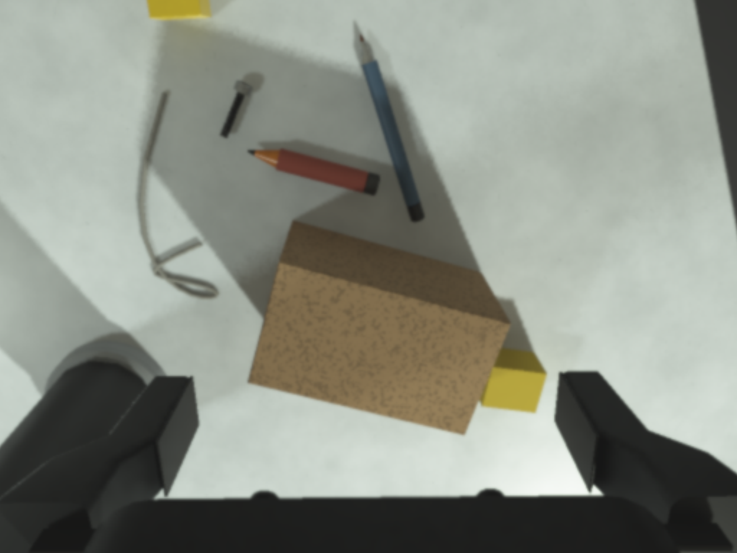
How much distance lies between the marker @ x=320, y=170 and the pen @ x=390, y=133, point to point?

2.1in

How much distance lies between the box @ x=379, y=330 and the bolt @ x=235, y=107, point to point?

6.8in

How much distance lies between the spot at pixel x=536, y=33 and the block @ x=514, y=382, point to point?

9.3in

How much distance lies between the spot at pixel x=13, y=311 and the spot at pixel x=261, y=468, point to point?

8.8in

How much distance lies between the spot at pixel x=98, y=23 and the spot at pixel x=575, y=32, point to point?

11.8in

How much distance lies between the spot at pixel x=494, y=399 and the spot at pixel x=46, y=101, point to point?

14.4in

